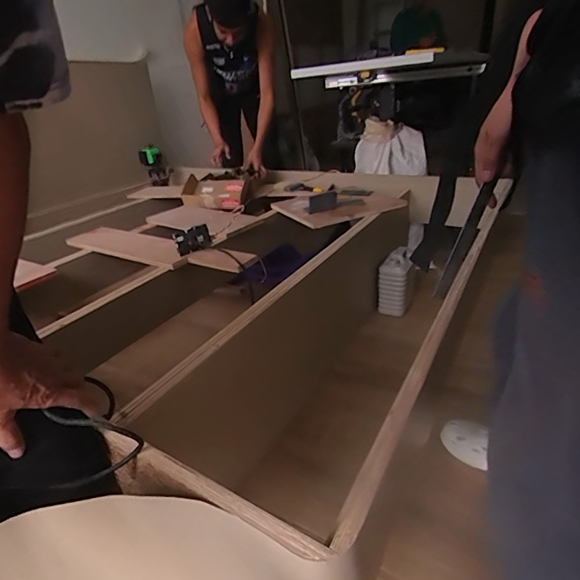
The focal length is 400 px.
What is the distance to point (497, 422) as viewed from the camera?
0.47 meters

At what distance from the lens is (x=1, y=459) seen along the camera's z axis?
0.45 m

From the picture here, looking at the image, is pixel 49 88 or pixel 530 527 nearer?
pixel 49 88

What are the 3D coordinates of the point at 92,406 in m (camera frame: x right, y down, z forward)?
(-0.254, 0.151, 0.519)

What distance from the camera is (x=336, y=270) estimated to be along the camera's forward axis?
165.2 cm

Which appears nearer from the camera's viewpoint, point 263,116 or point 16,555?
point 16,555

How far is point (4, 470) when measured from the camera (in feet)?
1.47

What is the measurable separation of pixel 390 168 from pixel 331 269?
50.9 cm

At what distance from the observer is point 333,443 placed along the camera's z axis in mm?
1054

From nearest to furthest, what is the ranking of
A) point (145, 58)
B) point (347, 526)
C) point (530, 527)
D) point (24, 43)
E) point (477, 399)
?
point (24, 43) → point (347, 526) → point (530, 527) → point (477, 399) → point (145, 58)

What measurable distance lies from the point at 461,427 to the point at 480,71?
3.740 feet

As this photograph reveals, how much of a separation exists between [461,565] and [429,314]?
1016 mm

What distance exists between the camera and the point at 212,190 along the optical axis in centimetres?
169.0

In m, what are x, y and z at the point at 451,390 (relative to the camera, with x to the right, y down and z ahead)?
(0.490, 0.304, 1.221)

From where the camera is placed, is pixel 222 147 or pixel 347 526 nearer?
pixel 347 526

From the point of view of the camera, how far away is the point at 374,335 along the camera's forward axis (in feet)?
4.84

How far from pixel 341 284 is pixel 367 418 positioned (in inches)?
24.95

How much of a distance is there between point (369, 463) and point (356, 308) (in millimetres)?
1111

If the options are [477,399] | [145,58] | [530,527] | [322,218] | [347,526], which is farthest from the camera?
[145,58]

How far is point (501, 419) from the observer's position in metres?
0.46

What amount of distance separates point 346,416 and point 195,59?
1583mm

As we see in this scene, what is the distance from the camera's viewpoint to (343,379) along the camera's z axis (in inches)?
54.09

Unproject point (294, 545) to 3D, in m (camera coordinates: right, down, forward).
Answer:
(0.005, 0.250, 0.395)
